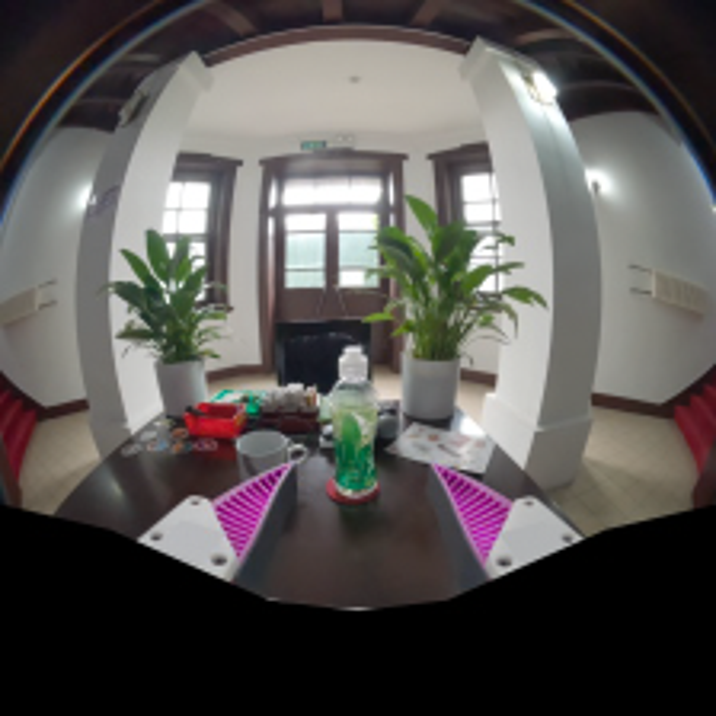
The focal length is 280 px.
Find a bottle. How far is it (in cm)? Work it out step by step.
Position in the image: (353, 401)
Opposite edges: (334, 423), (375, 423)
Size in the image = 375 − 334 = 41 px
Actual size ≈ 5.9 cm
Depth = focal length × actual size / size in the image = 280 × 5.9 / 41 = 40.3 cm
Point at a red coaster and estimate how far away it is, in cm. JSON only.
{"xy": [330, 487], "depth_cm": 42.3}
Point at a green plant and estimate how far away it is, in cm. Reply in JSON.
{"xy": [171, 327], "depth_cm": 59.2}
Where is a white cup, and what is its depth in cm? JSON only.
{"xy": [254, 461], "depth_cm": 36.4}
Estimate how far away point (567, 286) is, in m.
0.919
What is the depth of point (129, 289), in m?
0.510
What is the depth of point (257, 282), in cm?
338.9
